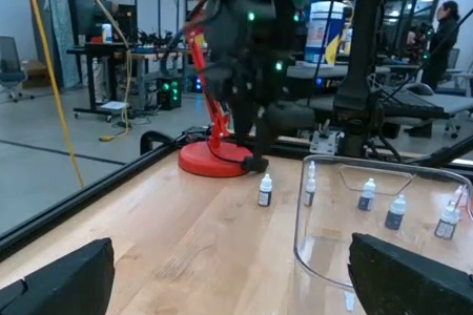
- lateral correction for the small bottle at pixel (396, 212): right
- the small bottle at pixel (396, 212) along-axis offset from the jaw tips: 12.6 in
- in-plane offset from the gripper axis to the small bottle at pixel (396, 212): 10.1 in to the right, 5.3 in down
